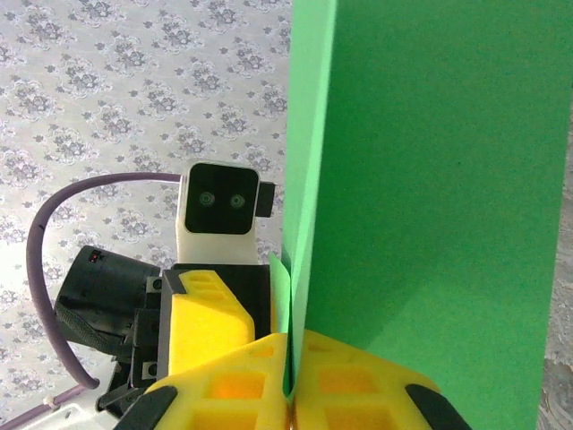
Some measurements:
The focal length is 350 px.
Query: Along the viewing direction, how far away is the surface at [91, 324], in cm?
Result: 24.1
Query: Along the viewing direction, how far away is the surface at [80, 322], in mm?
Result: 240
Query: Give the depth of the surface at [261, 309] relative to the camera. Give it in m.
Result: 0.203
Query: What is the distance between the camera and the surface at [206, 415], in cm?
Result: 5.8
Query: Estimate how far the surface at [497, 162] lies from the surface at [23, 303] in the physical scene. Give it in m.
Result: 0.652
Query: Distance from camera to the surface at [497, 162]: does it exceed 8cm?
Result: yes
